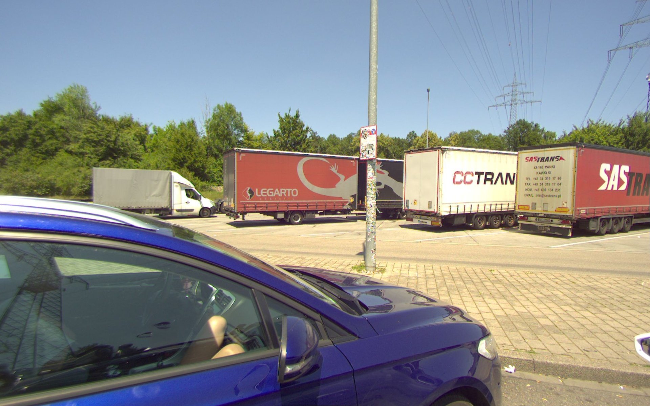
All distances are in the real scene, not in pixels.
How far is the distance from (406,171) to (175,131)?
30024 millimetres

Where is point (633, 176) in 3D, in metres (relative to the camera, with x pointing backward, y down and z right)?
(-17.41, -1.45, 16.00)

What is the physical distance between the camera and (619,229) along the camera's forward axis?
17.0 metres

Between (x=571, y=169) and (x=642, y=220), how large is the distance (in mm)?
10160

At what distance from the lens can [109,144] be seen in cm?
3590

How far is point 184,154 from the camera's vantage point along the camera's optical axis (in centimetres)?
3656

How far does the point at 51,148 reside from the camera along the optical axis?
41.7 metres

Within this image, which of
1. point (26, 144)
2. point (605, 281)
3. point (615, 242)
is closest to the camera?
point (605, 281)

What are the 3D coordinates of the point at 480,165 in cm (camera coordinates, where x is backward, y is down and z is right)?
(-1732, -198, 797)

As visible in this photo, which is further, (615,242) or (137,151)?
(137,151)

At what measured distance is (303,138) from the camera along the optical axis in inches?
1800

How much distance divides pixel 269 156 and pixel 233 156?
1975 mm

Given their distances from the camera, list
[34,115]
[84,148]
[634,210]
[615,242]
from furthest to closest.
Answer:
[34,115] > [84,148] > [634,210] > [615,242]

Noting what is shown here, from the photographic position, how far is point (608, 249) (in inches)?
438

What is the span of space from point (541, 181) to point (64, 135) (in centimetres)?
5206

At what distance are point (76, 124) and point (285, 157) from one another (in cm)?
3875

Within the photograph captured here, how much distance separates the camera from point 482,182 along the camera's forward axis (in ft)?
57.4

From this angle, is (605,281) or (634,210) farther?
(634,210)

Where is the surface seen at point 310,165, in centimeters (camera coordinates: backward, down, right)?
(-1945, -224, -98)

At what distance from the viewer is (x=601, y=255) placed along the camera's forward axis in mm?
9652

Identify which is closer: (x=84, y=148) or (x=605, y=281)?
(x=605, y=281)

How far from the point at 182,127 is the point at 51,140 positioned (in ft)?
54.7

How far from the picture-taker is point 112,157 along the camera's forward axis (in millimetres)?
36418
